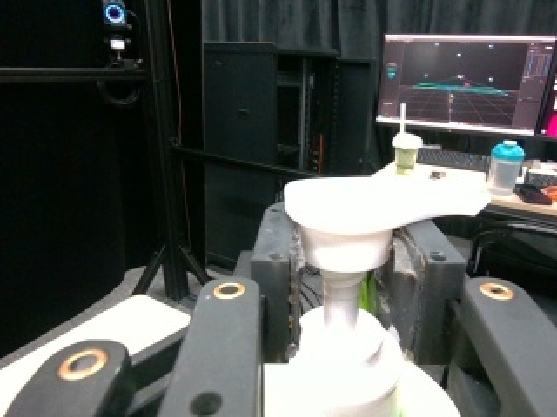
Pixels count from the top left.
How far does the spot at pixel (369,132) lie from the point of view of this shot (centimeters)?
approximately 171.0 centimeters
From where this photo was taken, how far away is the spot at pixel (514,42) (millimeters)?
approximately 1256 millimeters
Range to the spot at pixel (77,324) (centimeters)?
approximately 160.9 centimeters
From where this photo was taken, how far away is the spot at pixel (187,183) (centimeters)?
approximately 169.0 centimeters
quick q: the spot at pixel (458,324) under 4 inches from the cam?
yes
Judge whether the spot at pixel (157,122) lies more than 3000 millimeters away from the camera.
no
